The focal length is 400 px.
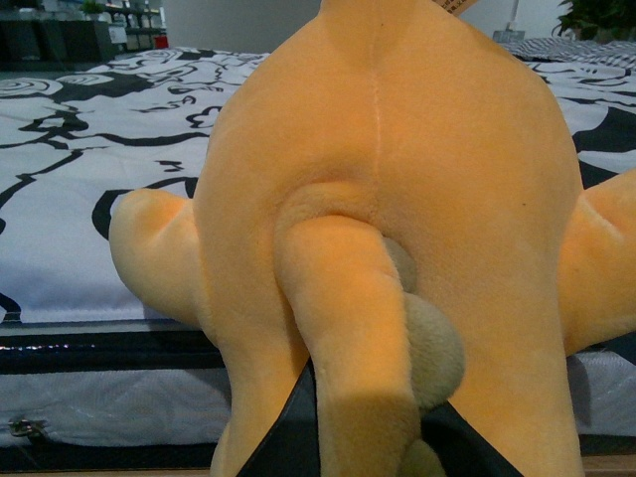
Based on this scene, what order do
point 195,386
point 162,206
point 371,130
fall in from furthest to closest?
point 195,386
point 162,206
point 371,130

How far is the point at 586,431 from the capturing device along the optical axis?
0.637 ft

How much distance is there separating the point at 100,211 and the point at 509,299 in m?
0.208

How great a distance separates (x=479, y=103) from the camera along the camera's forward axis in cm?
9.4

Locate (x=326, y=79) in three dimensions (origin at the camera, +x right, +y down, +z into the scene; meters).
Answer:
(0.002, -0.038, 0.092)

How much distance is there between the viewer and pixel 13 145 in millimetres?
330

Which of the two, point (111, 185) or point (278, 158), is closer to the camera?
point (278, 158)

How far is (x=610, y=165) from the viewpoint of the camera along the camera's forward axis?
28.7cm

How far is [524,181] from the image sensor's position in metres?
0.096

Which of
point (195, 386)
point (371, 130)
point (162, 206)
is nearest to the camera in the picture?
point (371, 130)

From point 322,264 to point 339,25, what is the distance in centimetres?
6.3

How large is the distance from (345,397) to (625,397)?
19.7cm

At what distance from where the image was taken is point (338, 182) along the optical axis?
0.085m

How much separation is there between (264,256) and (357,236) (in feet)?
0.086

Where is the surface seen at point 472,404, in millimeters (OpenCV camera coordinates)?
(36, 38, 91)

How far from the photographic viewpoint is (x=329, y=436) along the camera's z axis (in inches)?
2.39

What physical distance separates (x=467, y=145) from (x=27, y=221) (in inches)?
8.57

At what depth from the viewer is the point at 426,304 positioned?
0.222 feet

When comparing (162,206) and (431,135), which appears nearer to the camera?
(431,135)

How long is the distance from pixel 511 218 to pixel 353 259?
45 mm

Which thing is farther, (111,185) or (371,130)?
(111,185)

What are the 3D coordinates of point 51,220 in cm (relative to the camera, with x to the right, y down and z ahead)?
(-14.0, -1.1, 20.6)

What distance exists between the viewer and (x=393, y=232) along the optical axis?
0.087 meters
